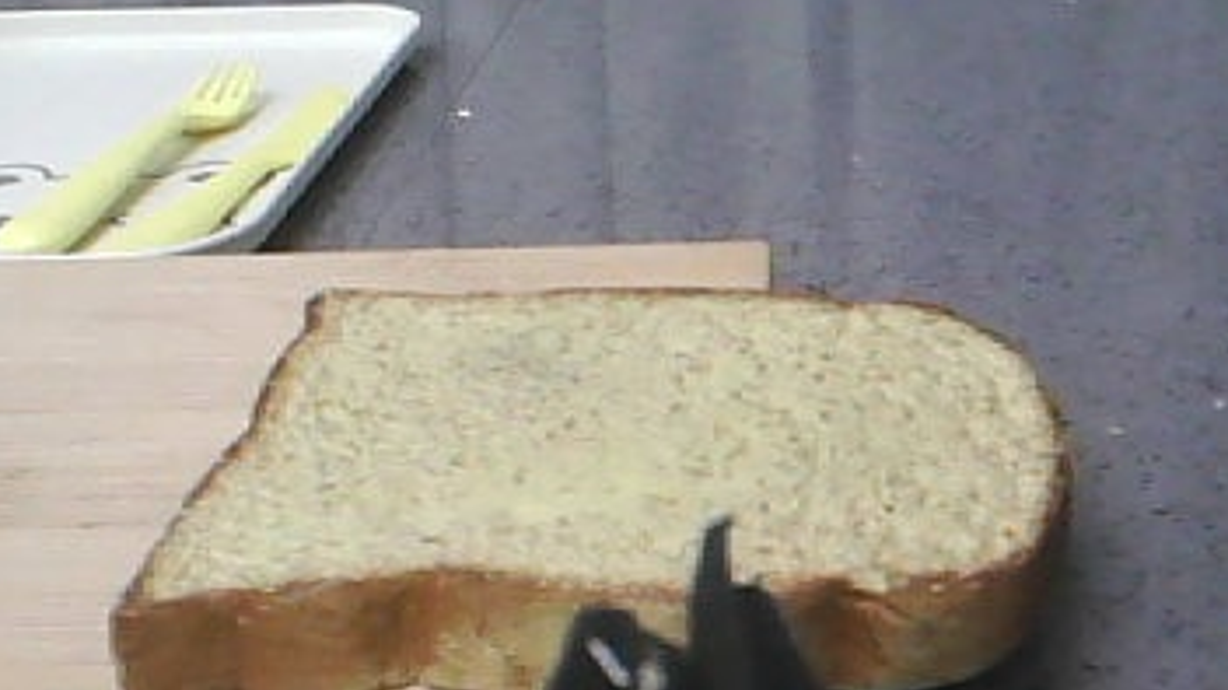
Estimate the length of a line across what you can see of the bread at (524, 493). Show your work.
Actual size ~ 13.9 cm
Edge pixels: (187, 502), (1064, 481)
Size in pixels = sqrt((1064 - 187)**2 + (502 - 481)**2) = 877 px
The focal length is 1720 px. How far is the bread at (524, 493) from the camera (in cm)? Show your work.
Distance = focal length * actual size / size in pixels = 1720 * 13.9 / 877 = 27.3 cm
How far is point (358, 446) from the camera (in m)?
0.291
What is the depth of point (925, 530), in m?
0.257
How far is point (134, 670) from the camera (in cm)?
25.1
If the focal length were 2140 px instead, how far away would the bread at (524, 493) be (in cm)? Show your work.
Distance = focal length * actual size / size in pixels = 2140 * 13.9 / 877 = 33.9 cm
